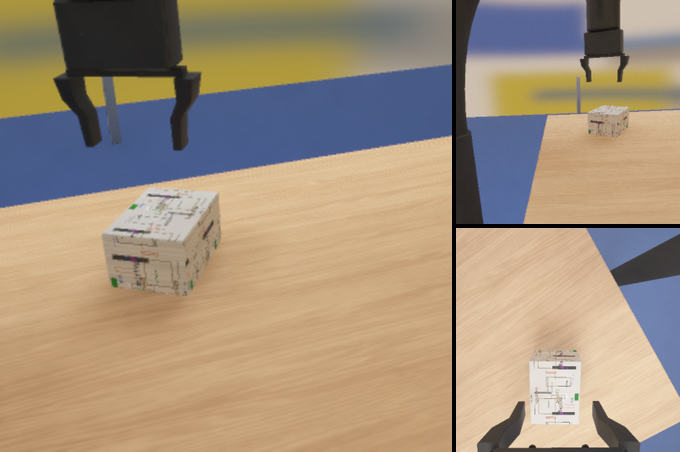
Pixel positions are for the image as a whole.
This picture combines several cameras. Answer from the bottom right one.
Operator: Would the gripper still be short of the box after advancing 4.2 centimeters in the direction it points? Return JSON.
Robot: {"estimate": true}
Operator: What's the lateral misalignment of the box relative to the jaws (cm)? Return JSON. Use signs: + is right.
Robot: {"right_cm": -0.5}
